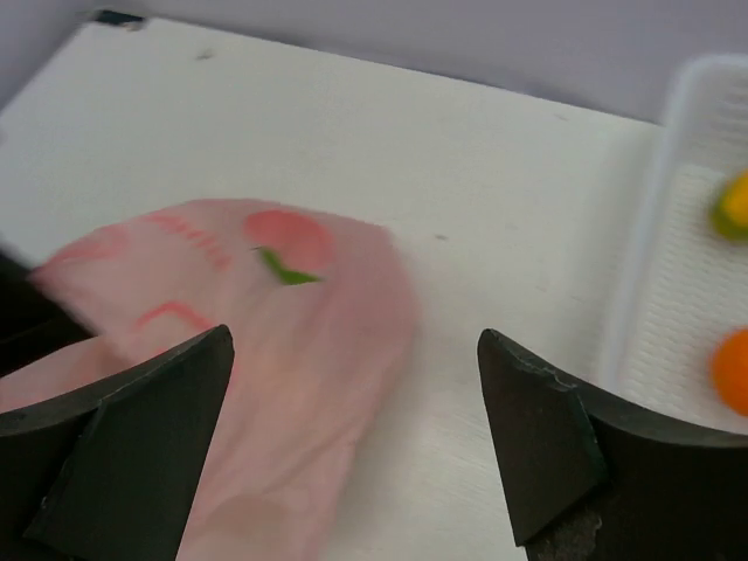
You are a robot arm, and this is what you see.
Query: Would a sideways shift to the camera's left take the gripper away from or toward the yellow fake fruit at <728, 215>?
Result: away from
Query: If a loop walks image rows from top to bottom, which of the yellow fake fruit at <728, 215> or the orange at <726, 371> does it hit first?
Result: the yellow fake fruit
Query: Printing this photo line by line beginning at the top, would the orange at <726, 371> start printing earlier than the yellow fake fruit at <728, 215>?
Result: no
